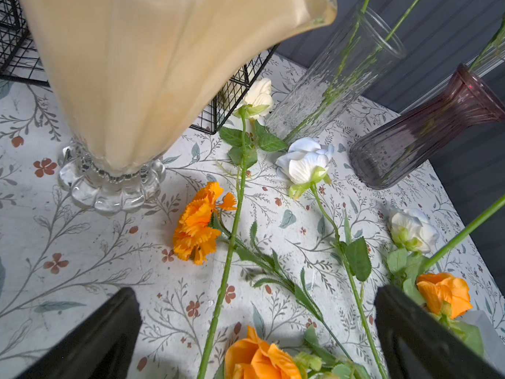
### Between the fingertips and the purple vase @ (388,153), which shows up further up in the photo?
the purple vase @ (388,153)

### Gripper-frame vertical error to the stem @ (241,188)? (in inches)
down by 2.6 inches

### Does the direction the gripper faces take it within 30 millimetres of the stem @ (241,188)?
no

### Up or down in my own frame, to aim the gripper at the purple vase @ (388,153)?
down

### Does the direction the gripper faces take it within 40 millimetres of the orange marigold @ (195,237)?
no

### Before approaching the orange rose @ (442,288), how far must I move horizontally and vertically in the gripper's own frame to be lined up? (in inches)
right by 10.8 inches, then down by 9.1 inches

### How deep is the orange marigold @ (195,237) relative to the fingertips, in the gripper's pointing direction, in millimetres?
around 103 millimetres

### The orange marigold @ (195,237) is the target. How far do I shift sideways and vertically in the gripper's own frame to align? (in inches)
left by 2.1 inches, then down by 2.7 inches

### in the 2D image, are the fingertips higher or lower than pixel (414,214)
lower

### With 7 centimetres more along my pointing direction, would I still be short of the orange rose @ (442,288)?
yes

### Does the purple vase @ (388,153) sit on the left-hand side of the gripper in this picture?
no

